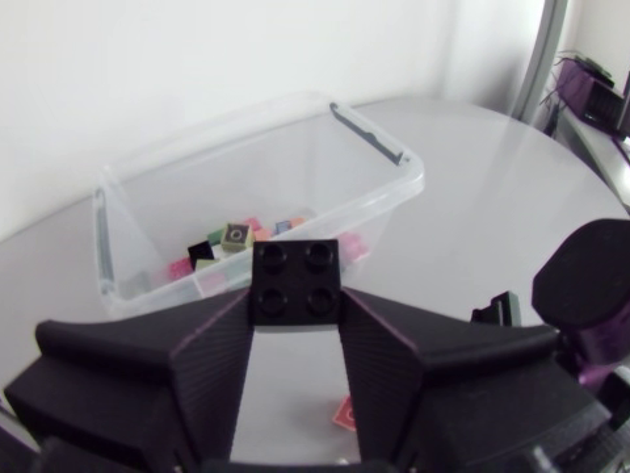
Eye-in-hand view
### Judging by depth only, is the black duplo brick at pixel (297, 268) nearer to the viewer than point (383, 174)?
yes

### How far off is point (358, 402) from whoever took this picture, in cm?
Somewhere near 7.8 cm.

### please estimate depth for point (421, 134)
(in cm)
Looks like 59.1 cm.

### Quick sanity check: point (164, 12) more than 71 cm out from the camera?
no

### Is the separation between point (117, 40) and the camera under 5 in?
no

